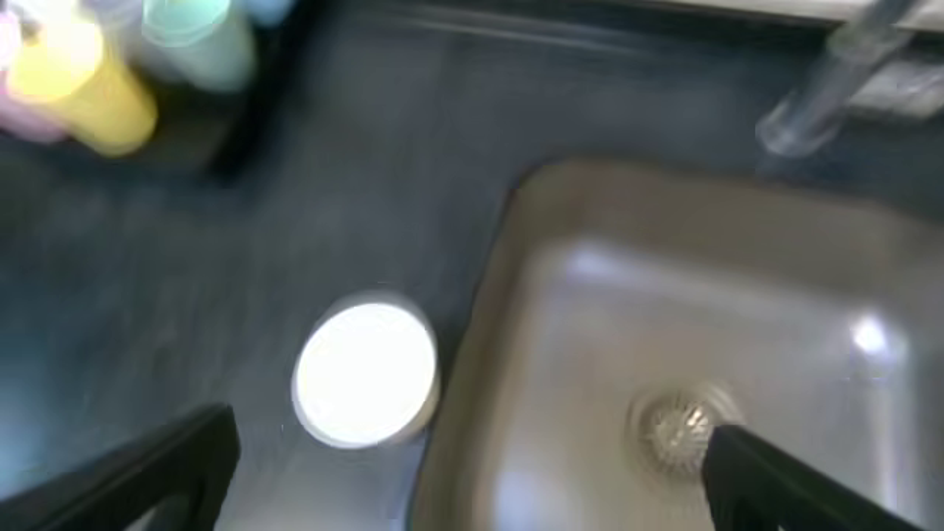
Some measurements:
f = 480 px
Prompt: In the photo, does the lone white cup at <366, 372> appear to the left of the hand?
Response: Yes

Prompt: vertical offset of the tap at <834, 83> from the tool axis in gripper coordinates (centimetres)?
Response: 3.2 up

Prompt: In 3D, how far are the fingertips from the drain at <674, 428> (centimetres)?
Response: 26.5

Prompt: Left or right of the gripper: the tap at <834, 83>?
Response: right

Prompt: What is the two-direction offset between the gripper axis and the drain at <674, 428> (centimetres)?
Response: 13.1 to the right; 16.4 down

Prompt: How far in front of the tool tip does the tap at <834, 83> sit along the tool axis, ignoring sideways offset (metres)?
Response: 0.302

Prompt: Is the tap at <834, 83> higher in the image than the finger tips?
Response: Yes

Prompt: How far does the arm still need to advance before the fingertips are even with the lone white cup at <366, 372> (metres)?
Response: 0.137

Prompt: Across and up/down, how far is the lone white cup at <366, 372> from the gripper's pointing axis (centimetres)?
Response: 6.0 to the left; 9.9 down

